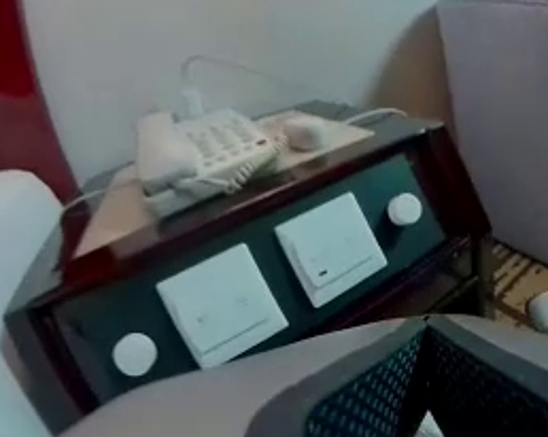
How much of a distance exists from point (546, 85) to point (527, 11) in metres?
0.153

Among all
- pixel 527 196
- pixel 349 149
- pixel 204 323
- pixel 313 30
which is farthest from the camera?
pixel 313 30

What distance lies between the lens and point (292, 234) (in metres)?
0.333

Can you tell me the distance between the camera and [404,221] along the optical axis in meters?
0.326

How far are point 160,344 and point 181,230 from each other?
106 millimetres

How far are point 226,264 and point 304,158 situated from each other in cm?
15.1

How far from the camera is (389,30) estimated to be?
0.742 m

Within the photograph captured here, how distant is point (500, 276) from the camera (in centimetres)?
68.4

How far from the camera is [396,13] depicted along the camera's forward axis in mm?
725

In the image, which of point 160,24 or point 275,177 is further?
point 160,24

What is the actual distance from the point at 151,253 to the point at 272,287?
0.115m

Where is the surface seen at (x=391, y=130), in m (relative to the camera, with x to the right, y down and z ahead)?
(0.147, -0.114, 0.391)

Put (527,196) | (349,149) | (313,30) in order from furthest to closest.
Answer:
1. (313,30)
2. (527,196)
3. (349,149)

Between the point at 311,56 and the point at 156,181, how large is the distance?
0.547m

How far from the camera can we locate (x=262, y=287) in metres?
0.327

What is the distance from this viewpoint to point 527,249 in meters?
0.661

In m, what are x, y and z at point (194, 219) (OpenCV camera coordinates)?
(-0.076, 0.002, 0.335)

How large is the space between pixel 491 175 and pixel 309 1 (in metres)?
0.638

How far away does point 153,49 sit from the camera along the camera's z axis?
2.108ft

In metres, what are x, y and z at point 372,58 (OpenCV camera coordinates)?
(0.234, -0.422, 0.761)

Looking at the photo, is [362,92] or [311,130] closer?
[311,130]

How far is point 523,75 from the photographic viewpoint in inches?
17.81

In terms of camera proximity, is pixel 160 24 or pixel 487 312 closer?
pixel 487 312
